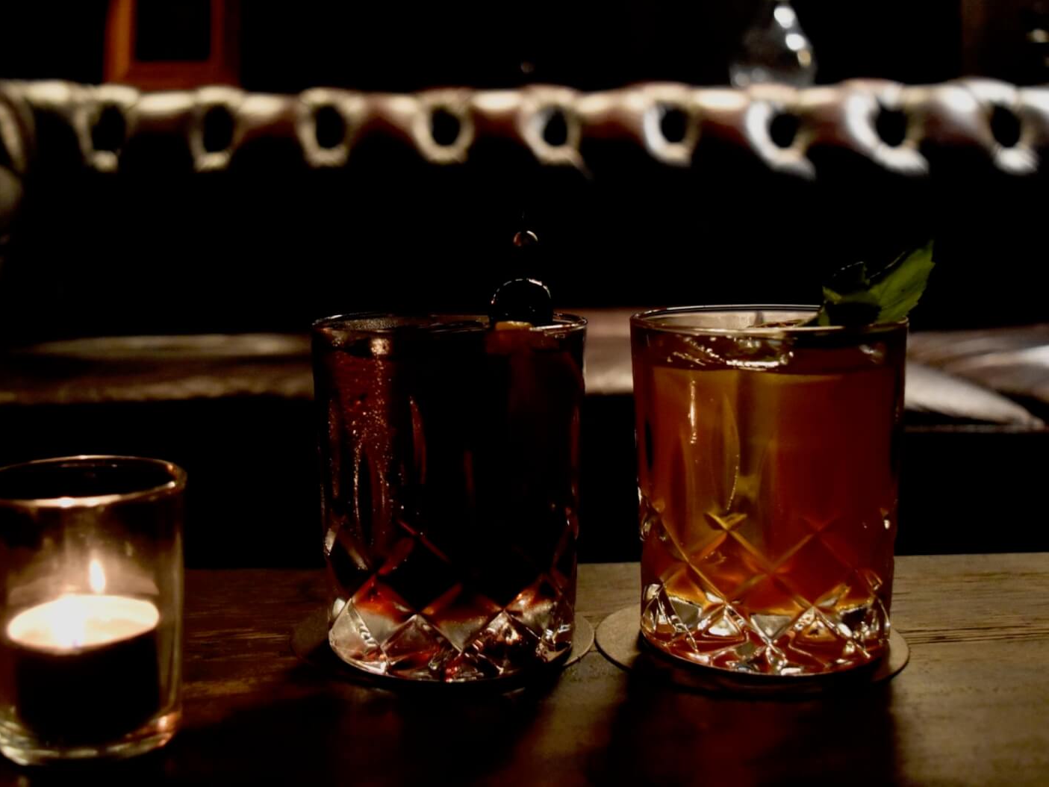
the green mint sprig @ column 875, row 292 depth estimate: 48.4 cm
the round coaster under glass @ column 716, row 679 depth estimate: 48.3 cm
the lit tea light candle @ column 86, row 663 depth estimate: 43.1 cm
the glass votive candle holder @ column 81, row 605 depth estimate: 44.9 cm
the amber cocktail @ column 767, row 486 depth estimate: 48.3 cm
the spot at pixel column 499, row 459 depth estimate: 48.4 cm
